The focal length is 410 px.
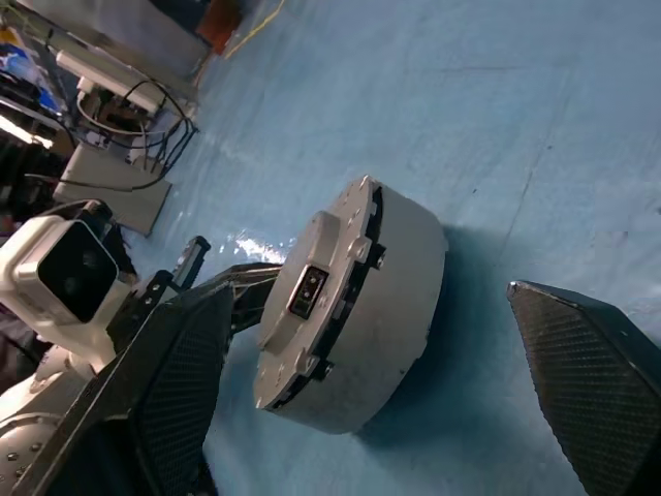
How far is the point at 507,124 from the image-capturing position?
17.4cm

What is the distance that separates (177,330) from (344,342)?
0.193ft

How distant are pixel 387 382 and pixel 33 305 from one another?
18.2cm

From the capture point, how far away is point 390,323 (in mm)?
120

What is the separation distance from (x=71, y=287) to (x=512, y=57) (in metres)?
0.24

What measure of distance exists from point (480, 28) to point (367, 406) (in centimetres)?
20.4

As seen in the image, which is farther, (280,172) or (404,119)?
(280,172)

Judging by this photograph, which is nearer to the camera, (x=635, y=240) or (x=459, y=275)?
(x=635, y=240)

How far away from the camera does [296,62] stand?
1.474ft

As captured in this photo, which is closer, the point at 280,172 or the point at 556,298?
the point at 556,298

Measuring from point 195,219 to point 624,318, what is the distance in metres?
0.52

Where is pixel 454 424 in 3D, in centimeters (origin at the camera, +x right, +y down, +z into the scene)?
(4.2, 5.8, 13.2)

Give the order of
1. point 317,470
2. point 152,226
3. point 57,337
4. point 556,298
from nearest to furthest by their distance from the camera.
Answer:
point 556,298, point 317,470, point 57,337, point 152,226

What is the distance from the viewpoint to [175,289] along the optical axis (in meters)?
0.23

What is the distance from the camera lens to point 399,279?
116mm

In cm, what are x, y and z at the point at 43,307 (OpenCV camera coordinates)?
(-14.2, 3.0, 20.3)

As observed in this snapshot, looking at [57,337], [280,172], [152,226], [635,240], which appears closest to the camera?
[635,240]

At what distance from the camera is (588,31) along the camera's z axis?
0.16 meters

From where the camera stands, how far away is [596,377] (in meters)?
0.07

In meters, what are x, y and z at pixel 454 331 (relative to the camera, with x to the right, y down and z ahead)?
(0.047, 0.030, 0.147)

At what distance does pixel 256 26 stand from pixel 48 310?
2.088 ft

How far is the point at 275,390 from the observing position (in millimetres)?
130

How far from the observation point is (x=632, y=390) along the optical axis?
6.3 cm
